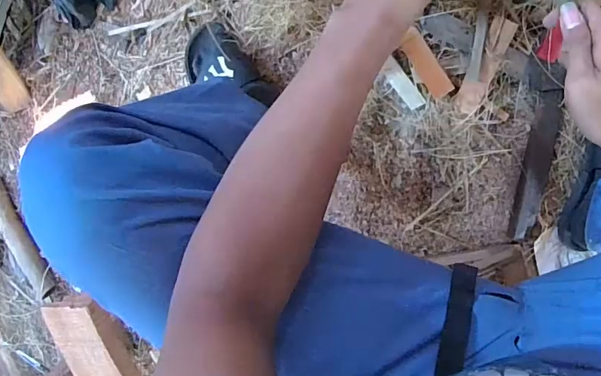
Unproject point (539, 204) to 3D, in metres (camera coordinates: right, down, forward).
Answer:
(0.360, 0.031, 0.643)

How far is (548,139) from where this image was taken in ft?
1.977

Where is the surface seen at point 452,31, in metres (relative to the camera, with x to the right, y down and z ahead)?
(0.206, -0.219, 0.596)

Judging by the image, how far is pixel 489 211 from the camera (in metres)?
0.692

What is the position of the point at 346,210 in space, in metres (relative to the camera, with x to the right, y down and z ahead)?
(0.077, 0.036, 0.772)

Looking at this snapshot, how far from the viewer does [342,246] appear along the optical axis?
413 millimetres

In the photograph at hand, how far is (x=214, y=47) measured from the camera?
28.30 inches

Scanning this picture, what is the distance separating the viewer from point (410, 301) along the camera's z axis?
1.332 feet

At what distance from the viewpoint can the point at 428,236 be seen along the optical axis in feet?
2.396

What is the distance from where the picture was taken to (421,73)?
633 millimetres

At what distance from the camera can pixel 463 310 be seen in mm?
408

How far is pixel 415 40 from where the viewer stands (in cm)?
61.7
